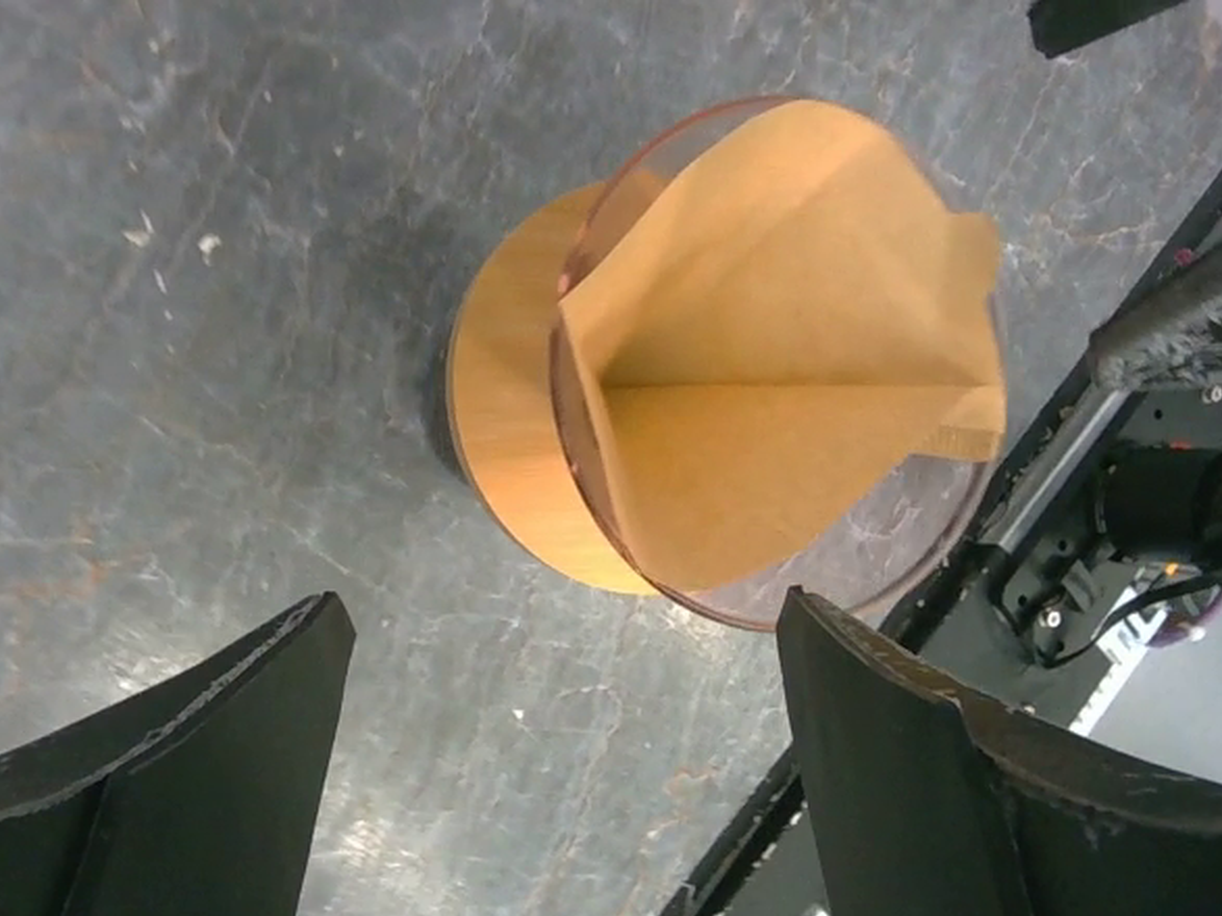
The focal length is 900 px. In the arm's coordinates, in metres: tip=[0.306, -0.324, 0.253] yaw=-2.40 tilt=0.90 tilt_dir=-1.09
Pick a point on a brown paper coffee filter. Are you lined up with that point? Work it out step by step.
Brown paper coffee filter: at (775, 321)
Spot straight below the gripper: (381, 534)
Gap right in the picture ≈ 0.077 m
Gap up in the picture ≈ 0.064 m
Picture right, in the arm's axes = (cos(yaw), sin(yaw)) = (cos(-2.40), sin(-2.40)) = (-0.737, -0.675)
Picture up, in the arm's axes = (-sin(yaw), cos(yaw)) = (0.675, -0.737)
Move = gap right × picture right + gap up × picture up = 0.077 × (-0.737, -0.675) + 0.064 × (0.675, -0.737) = (-0.014, -0.099) m
Goal = tip + move = (0.306, -0.324) + (-0.014, -0.099) = (0.292, -0.423) m
Length of the move = √((-0.014)² + (-0.099)²) = 0.100 m
Lined up (within 0.02 m)? 0.100 ≥ 0.02, so no
